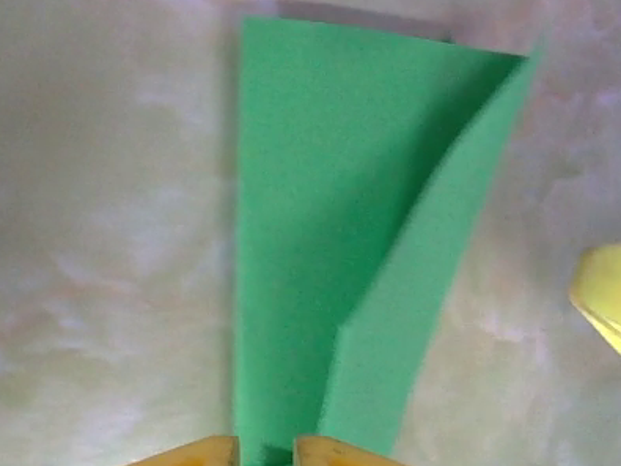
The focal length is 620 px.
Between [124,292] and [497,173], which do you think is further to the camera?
[497,173]

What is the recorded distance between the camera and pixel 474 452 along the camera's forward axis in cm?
19.8

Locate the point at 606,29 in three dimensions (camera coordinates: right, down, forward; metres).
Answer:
(0.110, -0.076, 0.238)

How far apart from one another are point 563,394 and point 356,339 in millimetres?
112

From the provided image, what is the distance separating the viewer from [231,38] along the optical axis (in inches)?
5.40

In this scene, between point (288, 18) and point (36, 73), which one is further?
point (288, 18)

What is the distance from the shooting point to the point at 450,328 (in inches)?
7.42

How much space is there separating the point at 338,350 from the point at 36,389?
71 mm

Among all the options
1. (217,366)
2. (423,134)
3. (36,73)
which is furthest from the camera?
(423,134)

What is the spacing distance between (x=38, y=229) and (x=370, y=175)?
0.264ft

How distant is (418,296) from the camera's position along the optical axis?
16.9 centimetres

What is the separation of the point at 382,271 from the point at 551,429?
0.111 meters

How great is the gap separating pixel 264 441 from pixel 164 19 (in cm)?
9.7

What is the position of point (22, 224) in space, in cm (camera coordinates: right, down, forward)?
(-5.3, -0.2, 11.1)

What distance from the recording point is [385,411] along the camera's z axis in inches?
6.59

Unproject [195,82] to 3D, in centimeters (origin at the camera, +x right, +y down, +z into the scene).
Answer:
(-2.5, -3.2, 13.2)

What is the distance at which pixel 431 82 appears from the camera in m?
0.166

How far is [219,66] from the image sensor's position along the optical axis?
5.33 inches

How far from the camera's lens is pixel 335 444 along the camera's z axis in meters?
0.086

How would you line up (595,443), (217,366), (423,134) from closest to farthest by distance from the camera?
(217,366), (423,134), (595,443)

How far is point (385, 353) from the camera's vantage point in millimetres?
164

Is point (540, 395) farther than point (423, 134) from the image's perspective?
Yes

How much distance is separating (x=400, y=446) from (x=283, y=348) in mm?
55
